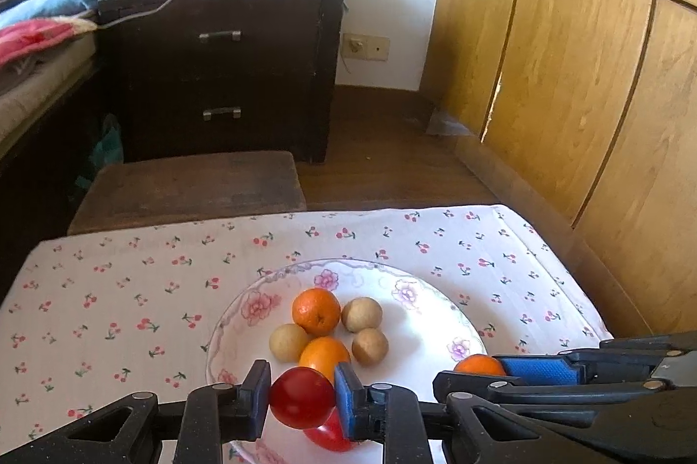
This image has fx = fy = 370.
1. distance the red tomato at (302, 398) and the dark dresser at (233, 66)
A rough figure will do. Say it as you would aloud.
Eight hundred thirty-one millimetres
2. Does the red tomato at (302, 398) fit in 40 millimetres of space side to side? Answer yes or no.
Yes
